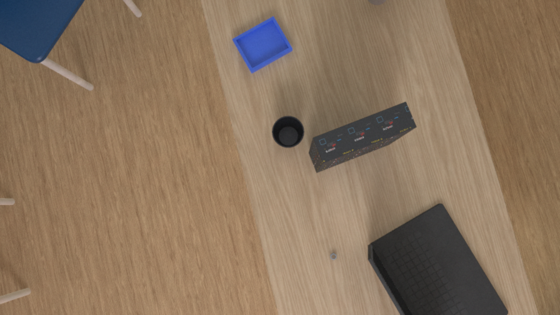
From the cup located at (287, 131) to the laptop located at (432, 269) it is 0.52 m.
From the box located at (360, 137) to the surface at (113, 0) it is 1.60 m.
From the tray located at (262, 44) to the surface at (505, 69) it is 1.25 m.
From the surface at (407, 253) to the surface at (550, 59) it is 1.33 m.
